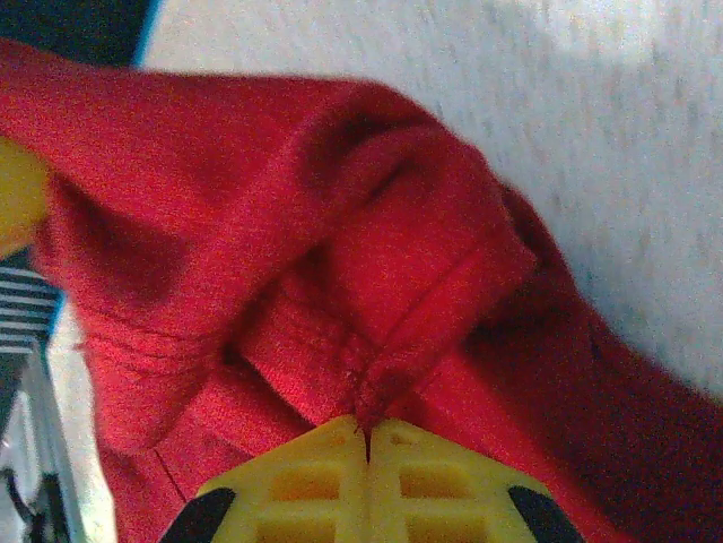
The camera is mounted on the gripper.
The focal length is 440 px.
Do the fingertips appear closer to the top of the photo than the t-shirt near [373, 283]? No
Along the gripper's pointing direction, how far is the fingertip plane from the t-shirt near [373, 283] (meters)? Approximately 0.013 m
